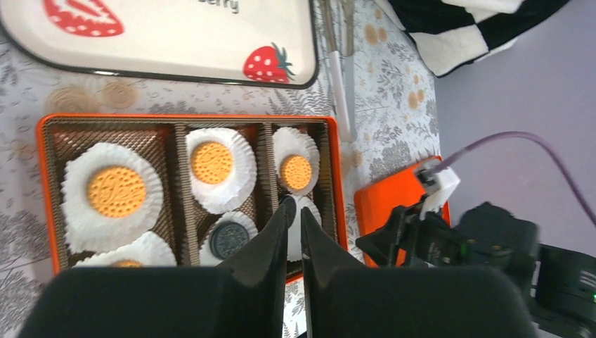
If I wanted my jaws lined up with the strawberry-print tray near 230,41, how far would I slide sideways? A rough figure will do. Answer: 8 cm left.
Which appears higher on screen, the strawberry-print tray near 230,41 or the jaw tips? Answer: The strawberry-print tray near 230,41.
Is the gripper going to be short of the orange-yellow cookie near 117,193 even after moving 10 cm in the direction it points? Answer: No.
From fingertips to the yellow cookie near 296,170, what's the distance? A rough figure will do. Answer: 27 cm.
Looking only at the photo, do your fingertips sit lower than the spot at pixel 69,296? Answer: No.
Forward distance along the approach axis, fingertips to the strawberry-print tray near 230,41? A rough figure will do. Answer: 28 cm.
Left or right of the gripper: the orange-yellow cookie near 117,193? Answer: Left.
